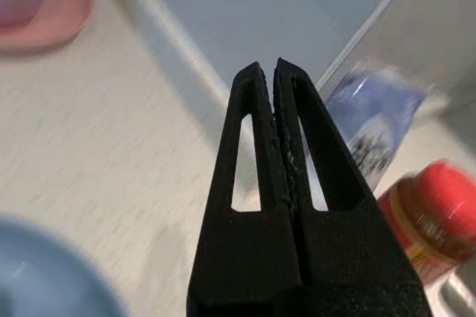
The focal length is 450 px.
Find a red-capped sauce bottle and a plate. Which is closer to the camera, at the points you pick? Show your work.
Red-capped sauce bottle: pixel (437, 216), depth ≈ 36.8 cm
Plate: pixel (42, 264), depth ≈ 28.3 cm
Comparison: 28.3 < 36.8
Closer: plate
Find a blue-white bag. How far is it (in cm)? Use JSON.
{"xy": [369, 120], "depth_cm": 40.5}
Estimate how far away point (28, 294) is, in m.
0.271
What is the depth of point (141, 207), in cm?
36.9
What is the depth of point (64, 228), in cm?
32.5
